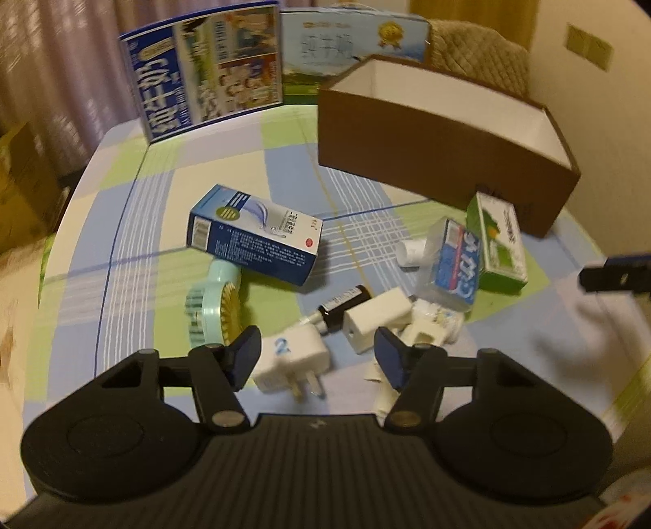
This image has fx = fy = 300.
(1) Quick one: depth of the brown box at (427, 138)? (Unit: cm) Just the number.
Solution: 31.7
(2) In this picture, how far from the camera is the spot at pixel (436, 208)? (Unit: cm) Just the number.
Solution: 36.9
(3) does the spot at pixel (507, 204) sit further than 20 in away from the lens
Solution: no
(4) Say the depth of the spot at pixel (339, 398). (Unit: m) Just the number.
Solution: 0.224
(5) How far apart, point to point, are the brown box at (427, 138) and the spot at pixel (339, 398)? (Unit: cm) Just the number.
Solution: 28.9
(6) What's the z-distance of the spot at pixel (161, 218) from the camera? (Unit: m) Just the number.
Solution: 0.358
